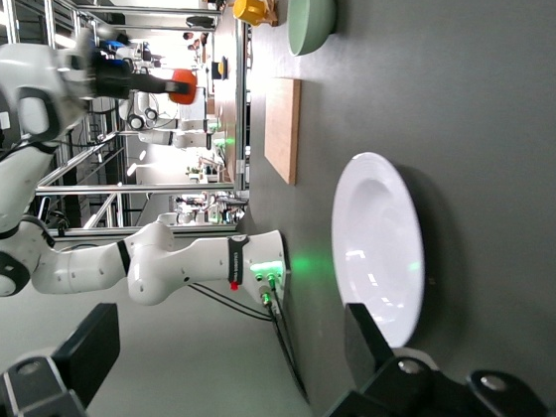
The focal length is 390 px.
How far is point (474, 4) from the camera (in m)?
0.312
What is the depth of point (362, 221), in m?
0.491
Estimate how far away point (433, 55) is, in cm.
36.6
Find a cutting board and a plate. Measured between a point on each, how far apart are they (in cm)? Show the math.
Cutting board: at (282, 91), depth ≈ 93.8 cm
Plate: at (377, 243), depth ≈ 46.5 cm
Offset across the image ≈ 30.2 cm
Depth offset = 93.8 − 46.5 = 47.3 cm
Straight-line distance = √(offset across the image² + depth offset²) = √(30.2² + 47.3²) = 56.1 cm
